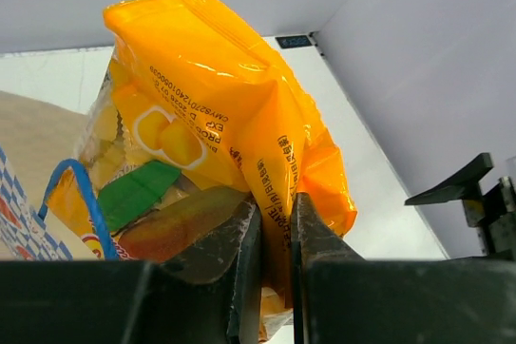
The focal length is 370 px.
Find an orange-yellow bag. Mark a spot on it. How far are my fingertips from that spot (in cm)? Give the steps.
Where the fingertips would meet: pixel (280, 200), depth ≈ 14.9 cm
Orange-yellow bag: pixel (207, 98), depth ≈ 12.6 cm
Forward = object depth − fingertip depth = 12.6 − 14.9 = -2.3 cm
Right of the fingertips ≈ -2.4 cm
Down from the fingertips ≈ -3.7 cm
Total distance = √(forward² + right² + down²) = √((-2.3)² + (-2.4)² + (-3.7)²) = 5.0 cm
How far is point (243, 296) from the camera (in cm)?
8.4
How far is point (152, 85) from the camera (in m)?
0.13
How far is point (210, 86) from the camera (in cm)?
12.5
